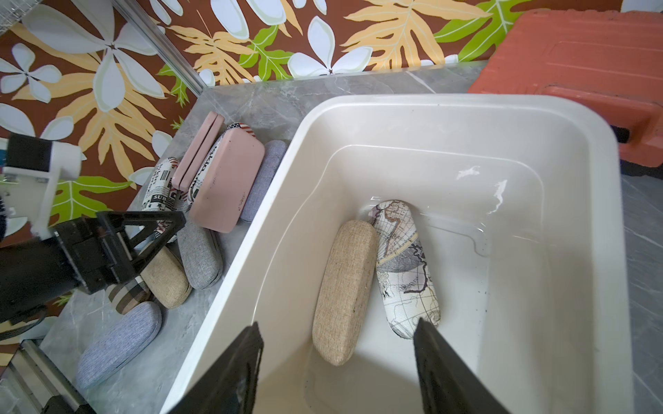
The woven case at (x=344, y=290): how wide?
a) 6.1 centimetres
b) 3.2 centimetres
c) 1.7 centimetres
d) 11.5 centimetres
a) 6.1 centimetres
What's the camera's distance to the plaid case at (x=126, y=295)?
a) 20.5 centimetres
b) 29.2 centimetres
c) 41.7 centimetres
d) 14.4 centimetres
c) 41.7 centimetres
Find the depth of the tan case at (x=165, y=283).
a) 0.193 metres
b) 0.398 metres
b) 0.398 metres
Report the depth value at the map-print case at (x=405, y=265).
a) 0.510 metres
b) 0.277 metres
b) 0.277 metres
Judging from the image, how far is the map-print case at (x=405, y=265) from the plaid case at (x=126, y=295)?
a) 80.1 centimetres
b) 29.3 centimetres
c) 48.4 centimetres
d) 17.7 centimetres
c) 48.4 centimetres
